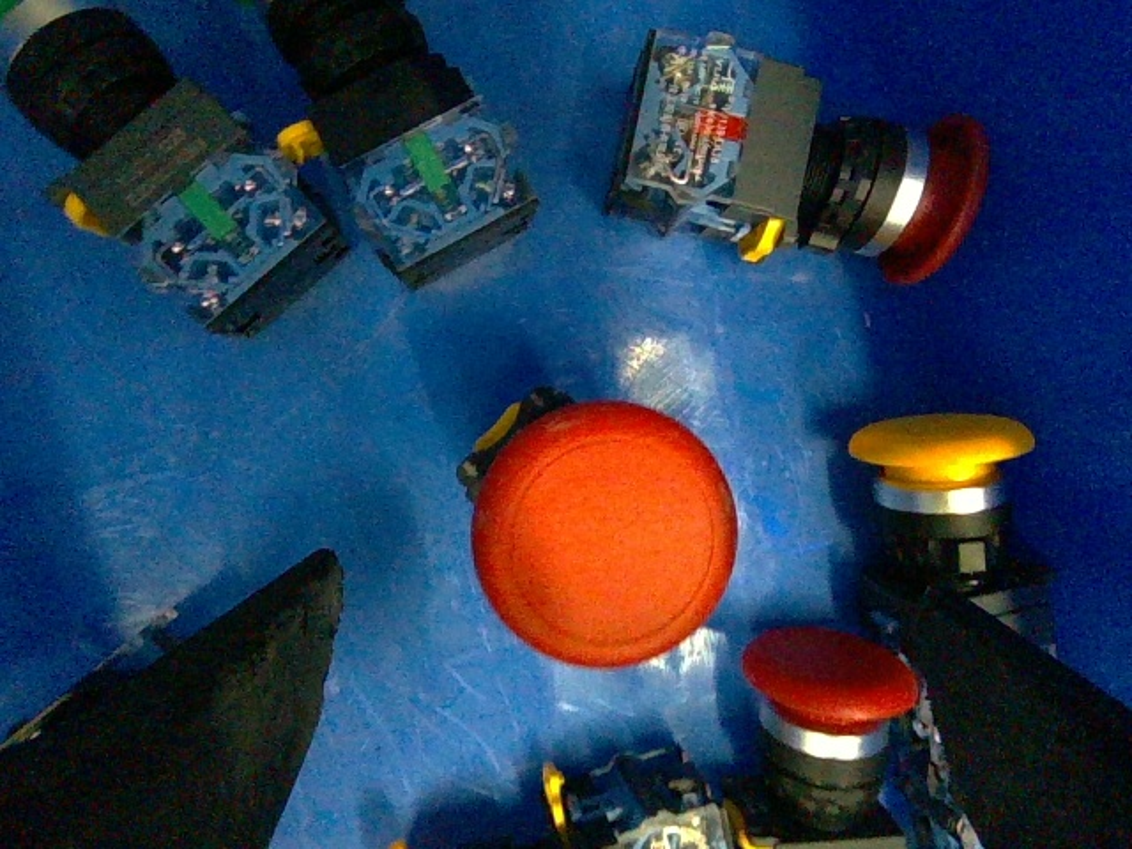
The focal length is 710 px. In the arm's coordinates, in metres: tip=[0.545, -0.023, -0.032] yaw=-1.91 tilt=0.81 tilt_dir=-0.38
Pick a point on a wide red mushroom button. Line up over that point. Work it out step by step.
Wide red mushroom button: at (604, 531)
Spot straight below the gripper: (626, 581)
Gap right in the image: about -0.004 m
Gap up in the image: about 0.006 m
Image right, in the arm's axes = (cos(yaw), sin(yaw)) = (cos(-1.91), sin(-1.91)) = (-0.333, -0.943)
Image up, in the arm's axes = (-sin(yaw), cos(yaw)) = (0.943, -0.333)
Move = gap right * image right + gap up * image up = -0.004 * (-0.333, -0.943) + 0.006 * (0.943, -0.333) = (0.007, 0.002) m
New position = tip + move = (0.545, -0.023) + (0.007, 0.002) = (0.552, -0.021) m
Distance to move = sqrt(0.007^2 + 0.002^2) = 0.007 m
Lined up already (within 0.02 m)? 0.007 < 0.02, so yes
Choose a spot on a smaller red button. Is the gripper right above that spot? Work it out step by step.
Smaller red button: at (828, 681)
Spot straight below the gripper: (626, 581)
Gap right in the image: about 0.052 m
Gap up in the image: about -0.016 m
Image right, in the arm's axes = (cos(yaw), sin(yaw)) = (cos(-1.91), sin(-1.91)) = (-0.333, -0.943)
Image up, in the arm's axes = (-sin(yaw), cos(yaw)) = (0.943, -0.333)
Move = gap right * image right + gap up * image up = 0.052 * (-0.333, -0.943) + (-0.016) * (0.943, -0.333) = (-0.032, -0.044) m
New position = tip + move = (0.545, -0.023) + (-0.032, -0.044) = (0.513, -0.067) m
Distance to move = sqrt((-0.032)^2 + (-0.044)^2) = 0.054 m
Lined up (within 0.02 m)? 0.054 >= 0.02, so no
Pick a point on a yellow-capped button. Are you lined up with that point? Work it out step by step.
Yellow-capped button: at (940, 451)
Spot straight below the gripper: (626, 581)
Gap right in the image: about 0.075 m
Gap up in the image: about 0.032 m
Image right, in the arm's axes = (cos(yaw), sin(yaw)) = (cos(-1.91), sin(-1.91)) = (-0.333, -0.943)
Image up, in the arm's axes = (-sin(yaw), cos(yaw)) = (0.943, -0.333)
Move = gap right * image right + gap up * image up = 0.075 * (-0.333, -0.943) + 0.032 * (0.943, -0.333) = (0.005, -0.081) m
New position = tip + move = (0.545, -0.023) + (0.005, -0.081) = (0.550, -0.104) m
Distance to move = sqrt(0.005^2 + (-0.081)^2) = 0.081 m
Lined up (within 0.02 m)? 0.081 >= 0.02, so no
